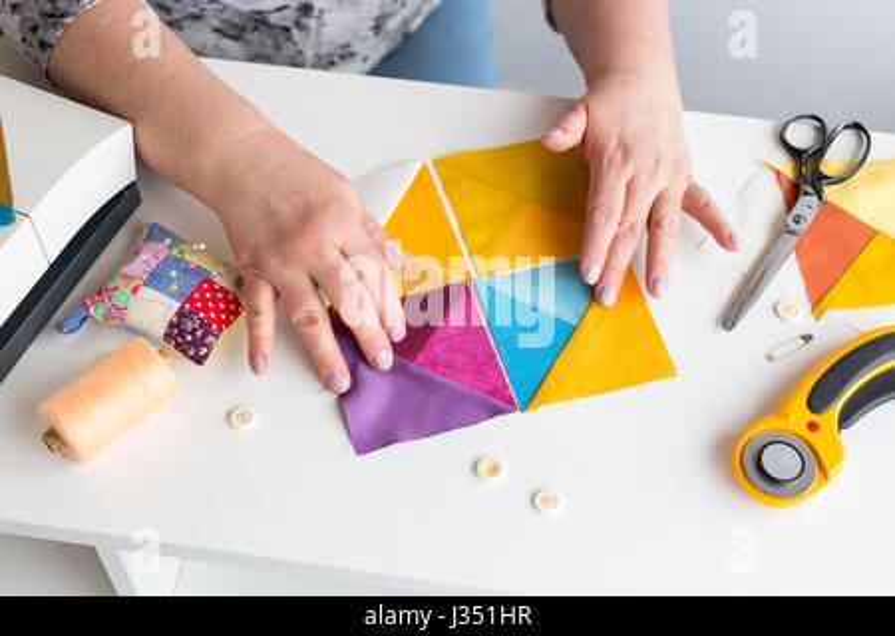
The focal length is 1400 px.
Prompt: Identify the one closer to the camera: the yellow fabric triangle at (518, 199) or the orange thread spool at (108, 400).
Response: orange thread spool

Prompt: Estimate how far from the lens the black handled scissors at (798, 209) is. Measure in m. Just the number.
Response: 0.736

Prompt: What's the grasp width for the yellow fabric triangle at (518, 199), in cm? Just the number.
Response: 7.9

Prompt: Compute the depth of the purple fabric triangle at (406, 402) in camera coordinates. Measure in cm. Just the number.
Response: 68.0

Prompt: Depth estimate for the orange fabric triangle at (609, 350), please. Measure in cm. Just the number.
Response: 69.6

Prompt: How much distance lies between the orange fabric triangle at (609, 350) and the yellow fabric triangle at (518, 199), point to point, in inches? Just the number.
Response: 4.1

